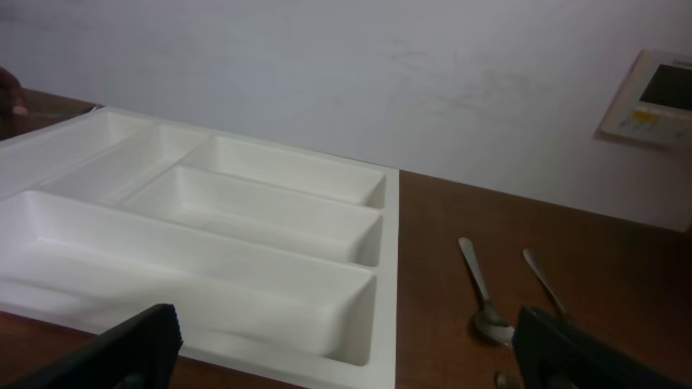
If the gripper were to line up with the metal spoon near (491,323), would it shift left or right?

Right

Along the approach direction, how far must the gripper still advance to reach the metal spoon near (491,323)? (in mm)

176 millimetres

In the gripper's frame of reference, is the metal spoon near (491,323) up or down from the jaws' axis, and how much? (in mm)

176 millimetres down

